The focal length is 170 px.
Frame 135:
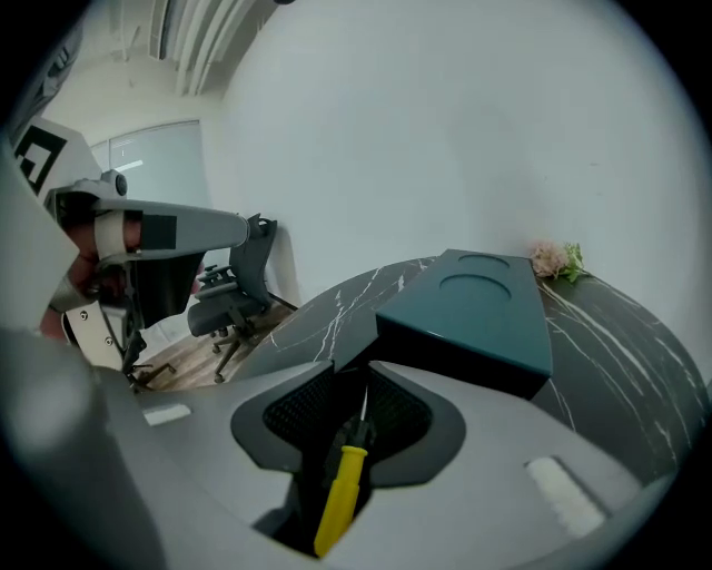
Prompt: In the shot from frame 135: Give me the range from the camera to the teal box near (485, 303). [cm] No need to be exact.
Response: 14

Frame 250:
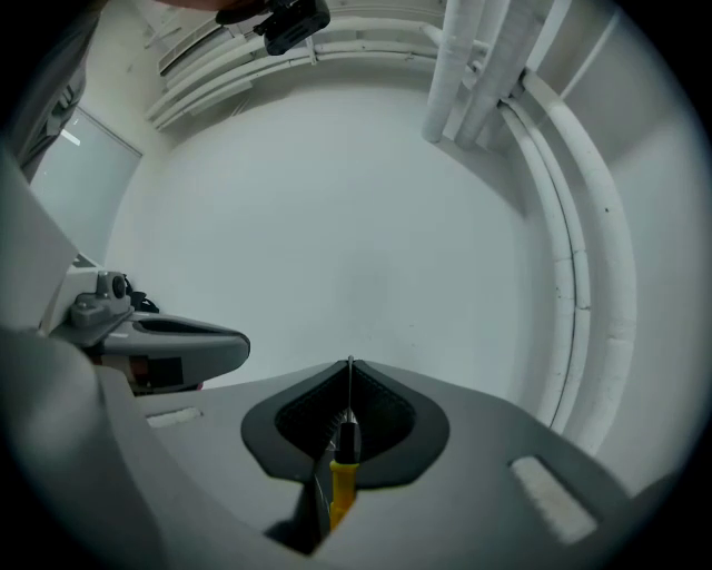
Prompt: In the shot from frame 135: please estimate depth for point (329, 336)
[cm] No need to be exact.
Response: 22

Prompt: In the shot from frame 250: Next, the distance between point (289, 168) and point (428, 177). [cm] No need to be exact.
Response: 69

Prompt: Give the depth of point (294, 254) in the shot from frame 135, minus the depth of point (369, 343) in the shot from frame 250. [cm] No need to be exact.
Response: 49

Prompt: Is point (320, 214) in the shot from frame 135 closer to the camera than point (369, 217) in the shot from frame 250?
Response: no

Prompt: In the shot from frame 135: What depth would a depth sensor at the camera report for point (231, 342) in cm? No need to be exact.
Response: 101

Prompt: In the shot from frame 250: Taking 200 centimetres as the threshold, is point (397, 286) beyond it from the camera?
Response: no

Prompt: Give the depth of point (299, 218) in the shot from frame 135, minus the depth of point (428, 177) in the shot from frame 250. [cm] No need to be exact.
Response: 22

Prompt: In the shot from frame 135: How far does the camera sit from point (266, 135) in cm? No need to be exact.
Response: 78

